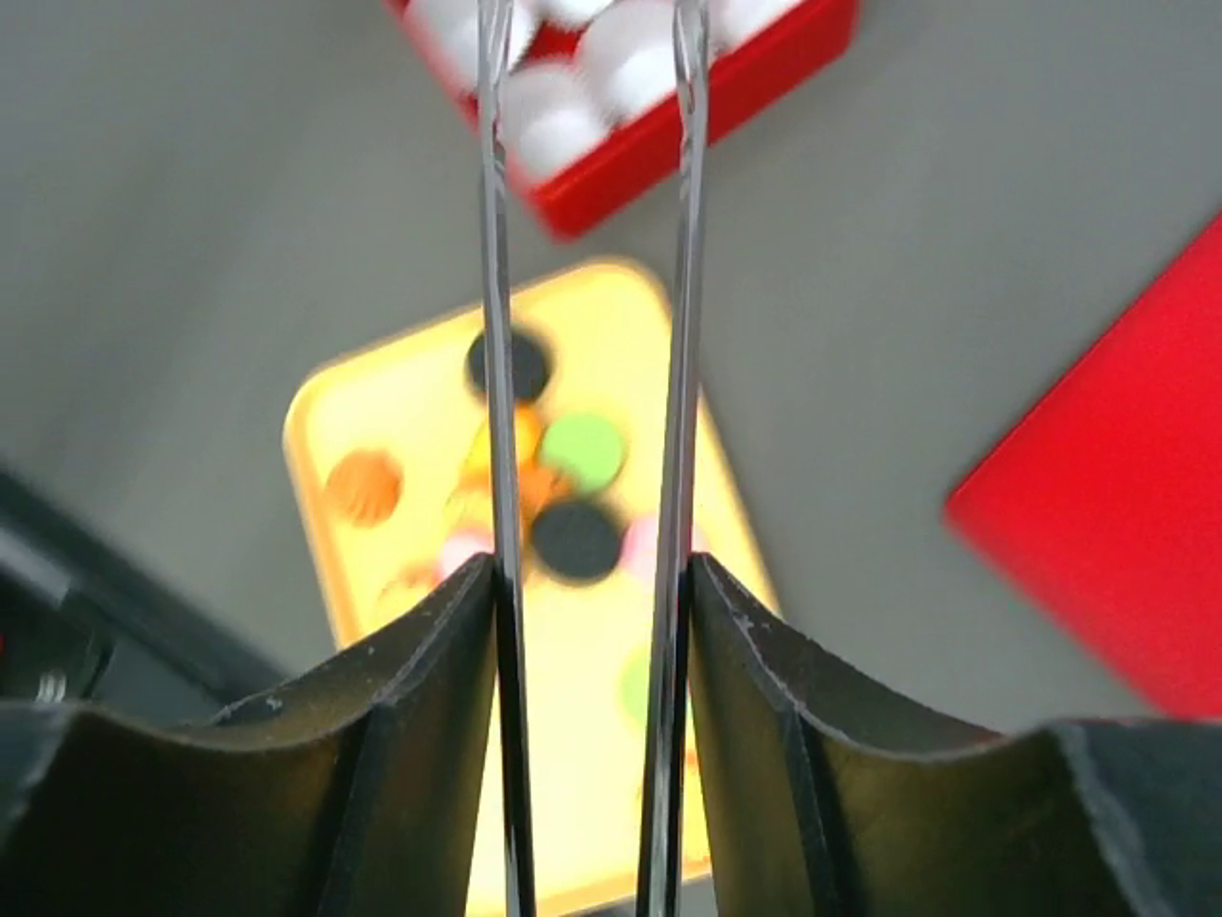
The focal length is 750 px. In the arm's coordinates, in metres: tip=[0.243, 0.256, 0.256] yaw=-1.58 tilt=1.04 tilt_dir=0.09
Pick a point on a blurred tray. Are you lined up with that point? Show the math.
Blurred tray: pixel (363, 411)
Where the gripper would land if lowered vertically: (674, 577)
Offset right in the picture ≈ -0.174 m
Offset up in the picture ≈ 0.091 m
Picture right, in the arm's axes = (cos(yaw), sin(yaw)) = (cos(-1.58), sin(-1.58)) = (-0.009, -1.000)
Picture up, in the arm's axes = (-sin(yaw), cos(yaw)) = (1.000, -0.009)
Move = offset right × picture right + offset up × picture up = -0.174 × (-0.009, -1.000) + 0.091 × (1.000, -0.009) = (0.093, 0.173) m
New position = tip + move = (0.243, 0.256) + (0.093, 0.173) = (0.336, 0.429) m
Length of the move = √(0.093² + 0.173²) = 0.196 m
Lined up (within 0.02 m)? 0.196 ≥ 0.02, so no
